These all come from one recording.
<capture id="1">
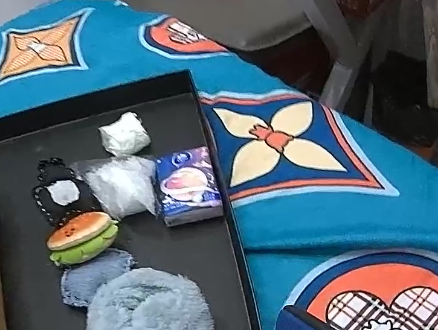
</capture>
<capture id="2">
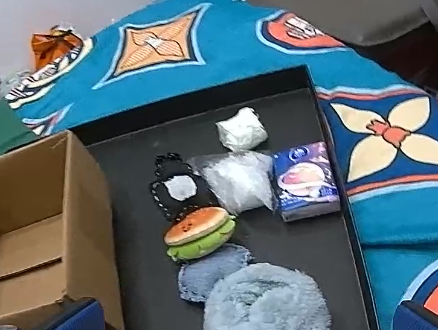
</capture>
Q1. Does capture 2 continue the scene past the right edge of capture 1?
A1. no

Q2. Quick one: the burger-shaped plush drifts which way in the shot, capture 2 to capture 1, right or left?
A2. left

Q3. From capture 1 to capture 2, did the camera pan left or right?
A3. left

